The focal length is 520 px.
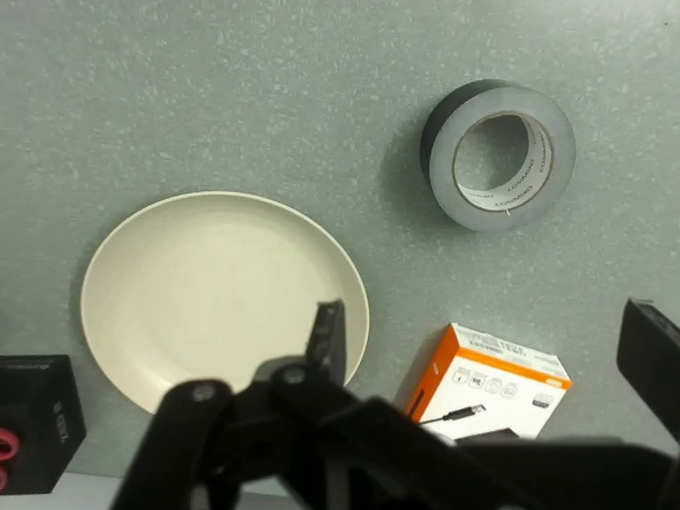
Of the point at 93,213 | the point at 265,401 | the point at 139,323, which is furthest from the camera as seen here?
the point at 139,323

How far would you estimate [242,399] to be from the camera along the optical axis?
0.117m

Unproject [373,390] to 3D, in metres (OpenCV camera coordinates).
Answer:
(0.037, 0.145, 0.554)

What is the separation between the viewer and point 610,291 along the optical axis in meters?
0.504

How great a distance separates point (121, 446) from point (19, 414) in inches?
5.58

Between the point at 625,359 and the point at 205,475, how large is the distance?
12.4 cm

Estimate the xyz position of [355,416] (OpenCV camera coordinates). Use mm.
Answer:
(3, 29, 94)

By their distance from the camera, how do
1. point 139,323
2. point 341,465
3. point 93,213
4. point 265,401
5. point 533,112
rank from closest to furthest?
point 341,465 < point 265,401 < point 533,112 < point 93,213 < point 139,323

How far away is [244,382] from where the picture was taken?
0.537 meters

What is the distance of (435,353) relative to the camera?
0.527 m

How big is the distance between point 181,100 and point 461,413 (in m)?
0.387

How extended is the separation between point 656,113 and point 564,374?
10.20 inches

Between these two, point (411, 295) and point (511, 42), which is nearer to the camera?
point (511, 42)

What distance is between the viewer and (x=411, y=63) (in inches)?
16.43

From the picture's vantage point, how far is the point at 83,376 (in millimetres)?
541

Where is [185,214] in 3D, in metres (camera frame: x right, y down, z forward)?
(-0.132, -0.034, 0.460)

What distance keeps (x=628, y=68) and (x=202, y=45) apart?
1.136 feet

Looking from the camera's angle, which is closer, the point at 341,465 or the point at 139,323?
the point at 341,465

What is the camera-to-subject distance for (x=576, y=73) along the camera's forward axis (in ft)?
1.371

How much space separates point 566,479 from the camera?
0.084 meters

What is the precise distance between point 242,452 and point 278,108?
36.0 cm

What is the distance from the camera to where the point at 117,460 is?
59.0 centimetres

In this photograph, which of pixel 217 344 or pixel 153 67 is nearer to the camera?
pixel 153 67
